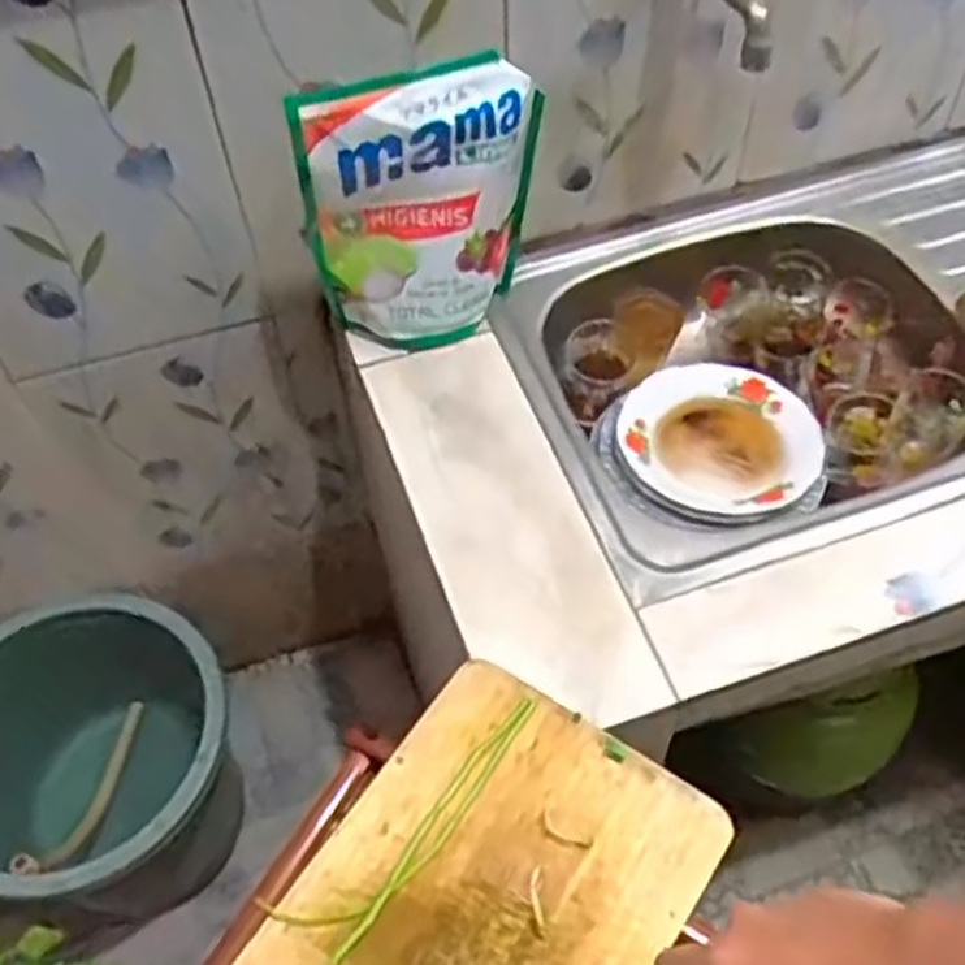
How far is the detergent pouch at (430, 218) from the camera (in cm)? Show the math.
Endpoints: (415, 70), (413, 349)
Actual size ≈ 23.2 cm
Size in pixels = √((415 - 413)² + (349 - 70)²) = 279 px
Focal length ≈ 1030 px
Depth = focal length × actual size / size in pixels = 1030 × 23.2 / 279 = 85.6 cm
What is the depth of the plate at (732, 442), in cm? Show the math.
Endpoints: (615, 442), (825, 442)
Actual size ≈ 18.9 cm
Size in pixels = 825 - 615 = 210 px
Depth = focal length × actual size / size in pixels = 1030 × 18.9 / 210 = 92.7 cm
